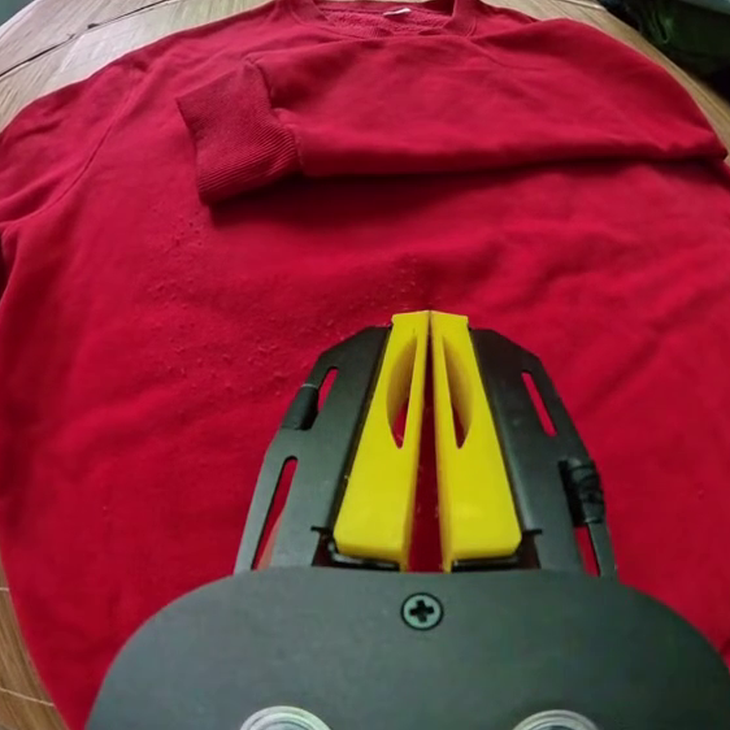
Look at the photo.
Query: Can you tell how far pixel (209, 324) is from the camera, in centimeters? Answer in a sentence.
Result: Along the camera's viewing axis, pixel (209, 324) is 15.8 cm out.
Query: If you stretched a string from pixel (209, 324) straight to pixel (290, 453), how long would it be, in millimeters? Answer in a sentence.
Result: The estimated distance from pixel (290, 453) to pixel (209, 324) is 99 mm.
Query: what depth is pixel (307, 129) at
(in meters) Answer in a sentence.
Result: In this image, the depth of pixel (307, 129) is roughly 0.171 m.
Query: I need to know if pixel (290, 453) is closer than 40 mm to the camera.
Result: No.
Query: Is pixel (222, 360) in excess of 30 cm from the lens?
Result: No.
